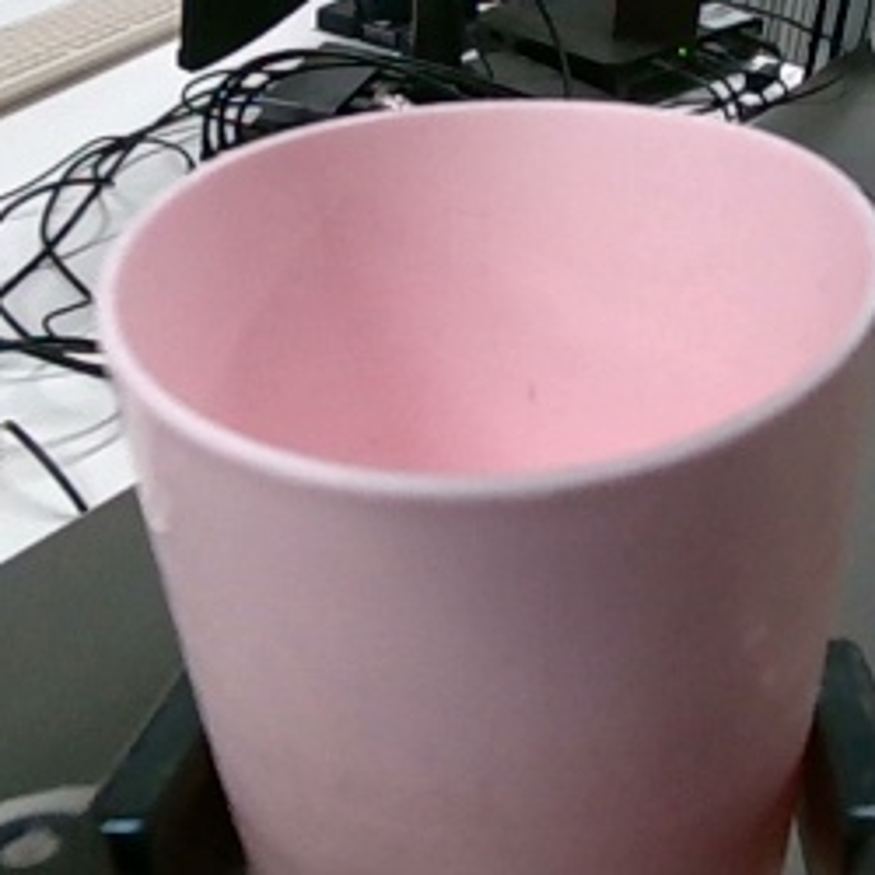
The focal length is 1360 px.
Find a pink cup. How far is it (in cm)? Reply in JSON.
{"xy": [491, 386], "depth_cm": 15.9}
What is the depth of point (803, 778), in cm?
13.9
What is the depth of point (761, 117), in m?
1.268
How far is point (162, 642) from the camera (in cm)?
62.6
